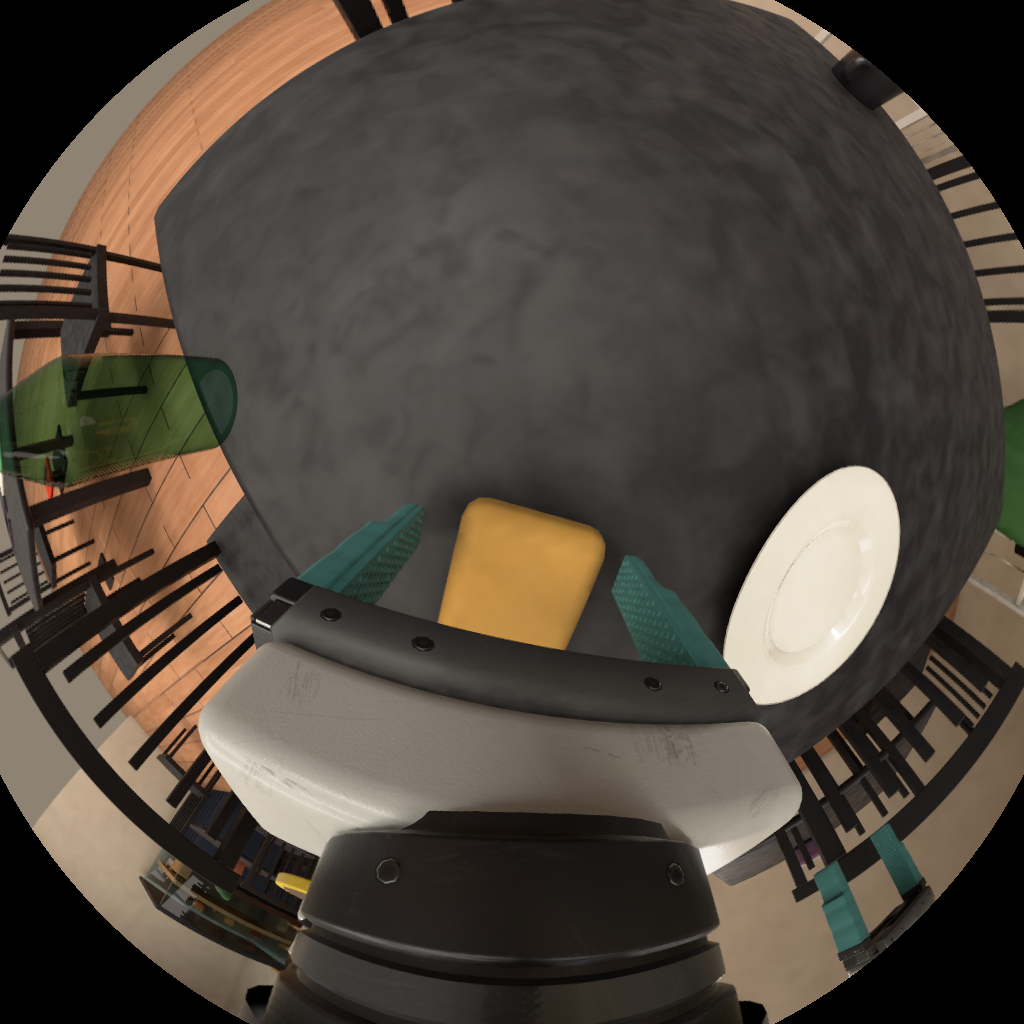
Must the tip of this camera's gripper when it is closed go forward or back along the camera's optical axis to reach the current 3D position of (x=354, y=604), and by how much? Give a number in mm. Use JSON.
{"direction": "back", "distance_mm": 115}

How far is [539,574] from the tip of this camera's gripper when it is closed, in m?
0.02

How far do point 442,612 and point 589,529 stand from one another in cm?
9.5

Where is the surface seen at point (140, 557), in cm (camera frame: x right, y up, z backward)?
(-185.7, -22.7, -100.2)

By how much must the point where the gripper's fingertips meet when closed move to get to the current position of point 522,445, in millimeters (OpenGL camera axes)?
(0, 58, -3)

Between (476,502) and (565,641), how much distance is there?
0.312ft

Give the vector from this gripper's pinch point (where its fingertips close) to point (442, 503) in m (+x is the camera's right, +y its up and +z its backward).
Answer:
(-0.046, 0.026, -0.014)

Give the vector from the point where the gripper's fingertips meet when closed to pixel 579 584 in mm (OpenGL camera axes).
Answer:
(30, -17, 7)

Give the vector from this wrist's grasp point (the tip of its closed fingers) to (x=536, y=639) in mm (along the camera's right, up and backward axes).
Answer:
(9, -51, -3)

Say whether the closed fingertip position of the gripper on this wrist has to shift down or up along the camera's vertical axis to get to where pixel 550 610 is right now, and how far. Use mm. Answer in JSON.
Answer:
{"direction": "down", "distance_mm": 32}

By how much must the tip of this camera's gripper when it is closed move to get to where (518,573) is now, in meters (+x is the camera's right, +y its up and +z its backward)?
(-0.002, -0.010, 0.008)

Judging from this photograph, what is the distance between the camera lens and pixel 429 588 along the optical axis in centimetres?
21.5

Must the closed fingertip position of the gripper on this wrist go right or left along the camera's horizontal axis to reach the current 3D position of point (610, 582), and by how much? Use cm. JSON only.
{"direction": "right", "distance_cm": 5.7}

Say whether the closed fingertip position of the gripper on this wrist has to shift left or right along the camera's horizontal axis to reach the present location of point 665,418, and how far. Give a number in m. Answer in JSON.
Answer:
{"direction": "right", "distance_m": 0.082}

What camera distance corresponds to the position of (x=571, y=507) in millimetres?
196

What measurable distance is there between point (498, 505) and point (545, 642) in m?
0.08

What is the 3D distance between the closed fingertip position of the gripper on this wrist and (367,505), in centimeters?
9.9

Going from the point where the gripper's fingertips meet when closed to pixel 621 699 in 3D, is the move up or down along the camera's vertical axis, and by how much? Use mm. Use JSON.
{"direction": "down", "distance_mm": 16}

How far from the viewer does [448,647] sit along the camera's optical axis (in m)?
0.07

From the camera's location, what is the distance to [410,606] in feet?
0.72
